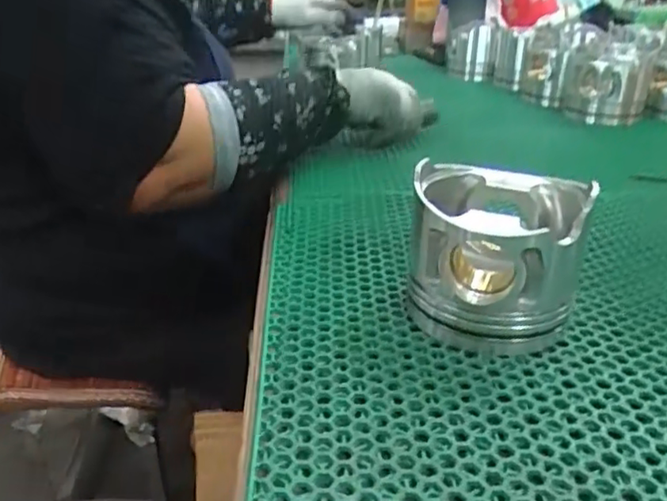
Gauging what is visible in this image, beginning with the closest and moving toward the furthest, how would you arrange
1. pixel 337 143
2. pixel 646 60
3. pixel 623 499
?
pixel 623 499 < pixel 337 143 < pixel 646 60

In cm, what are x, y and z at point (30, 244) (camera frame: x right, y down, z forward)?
(-35.0, -0.7, 71.0)

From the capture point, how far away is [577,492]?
294mm

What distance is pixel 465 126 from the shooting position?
0.854m

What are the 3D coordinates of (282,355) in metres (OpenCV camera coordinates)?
(-0.033, 0.067, 0.394)

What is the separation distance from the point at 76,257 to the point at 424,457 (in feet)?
1.689

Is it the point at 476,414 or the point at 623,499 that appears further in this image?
the point at 476,414

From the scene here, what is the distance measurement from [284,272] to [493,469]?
0.780ft

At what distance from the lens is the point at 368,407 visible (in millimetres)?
350

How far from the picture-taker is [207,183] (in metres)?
0.641

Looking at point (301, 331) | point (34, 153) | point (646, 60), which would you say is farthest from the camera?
point (646, 60)

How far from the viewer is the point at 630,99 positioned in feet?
2.856

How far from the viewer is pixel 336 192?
625 millimetres

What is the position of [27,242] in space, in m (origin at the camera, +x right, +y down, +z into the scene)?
(-0.354, -0.009, 0.711)

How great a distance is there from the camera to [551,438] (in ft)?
1.068

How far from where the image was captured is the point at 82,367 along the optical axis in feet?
2.807

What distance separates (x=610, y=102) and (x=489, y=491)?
746 millimetres

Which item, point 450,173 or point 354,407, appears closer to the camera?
point 354,407

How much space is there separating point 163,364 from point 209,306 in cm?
13.7

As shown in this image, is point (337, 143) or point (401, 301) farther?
point (337, 143)

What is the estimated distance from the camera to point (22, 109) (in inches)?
21.69

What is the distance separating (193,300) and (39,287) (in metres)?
0.204

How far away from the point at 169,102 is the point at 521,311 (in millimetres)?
352
